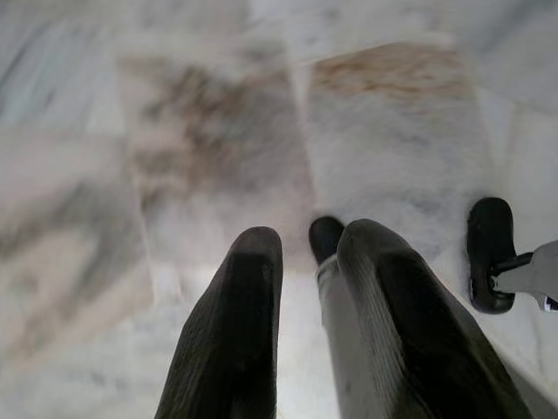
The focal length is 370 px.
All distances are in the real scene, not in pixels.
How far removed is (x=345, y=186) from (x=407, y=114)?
173mm

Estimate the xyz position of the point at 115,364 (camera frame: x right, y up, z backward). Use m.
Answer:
(-0.302, -0.288, -0.683)

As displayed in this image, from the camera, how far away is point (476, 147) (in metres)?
0.650

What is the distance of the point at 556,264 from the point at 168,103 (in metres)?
0.650

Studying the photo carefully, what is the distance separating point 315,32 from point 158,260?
512 mm

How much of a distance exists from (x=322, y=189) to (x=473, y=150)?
279 millimetres

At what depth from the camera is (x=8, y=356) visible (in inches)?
27.49

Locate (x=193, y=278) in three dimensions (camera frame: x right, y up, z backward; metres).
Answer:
(-0.156, -0.126, -0.673)

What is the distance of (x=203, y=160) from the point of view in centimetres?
68.3

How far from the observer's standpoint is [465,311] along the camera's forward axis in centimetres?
7.3

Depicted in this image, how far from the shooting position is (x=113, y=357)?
26.90 inches

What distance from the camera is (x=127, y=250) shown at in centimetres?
68.4

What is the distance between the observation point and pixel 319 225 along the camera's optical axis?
2.091 feet

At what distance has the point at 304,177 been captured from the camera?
0.665 m

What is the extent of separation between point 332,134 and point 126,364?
56.7 centimetres

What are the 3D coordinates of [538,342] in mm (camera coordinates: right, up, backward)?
(450, -230, -628)

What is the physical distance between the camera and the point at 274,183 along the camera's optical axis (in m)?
0.669

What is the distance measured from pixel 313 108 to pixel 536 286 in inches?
17.34
